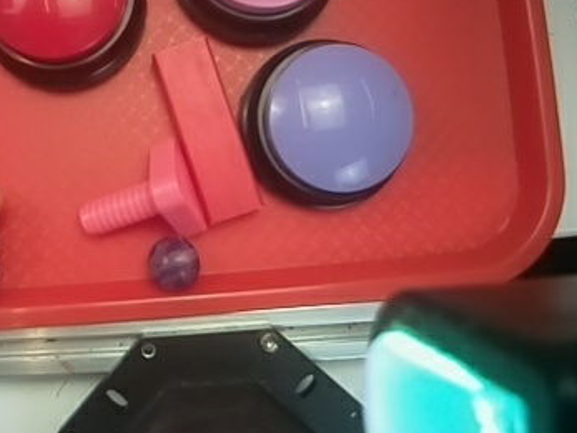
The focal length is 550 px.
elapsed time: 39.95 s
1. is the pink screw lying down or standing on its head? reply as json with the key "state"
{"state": "lying down"}
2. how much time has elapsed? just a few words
39.95 s
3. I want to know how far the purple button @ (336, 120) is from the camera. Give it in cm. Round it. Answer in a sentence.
Looking through the camera, the purple button @ (336, 120) is about 26 centimeters away.
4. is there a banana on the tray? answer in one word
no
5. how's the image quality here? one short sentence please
it's a bit soft and hazy, with a bright glare at the bottom right.
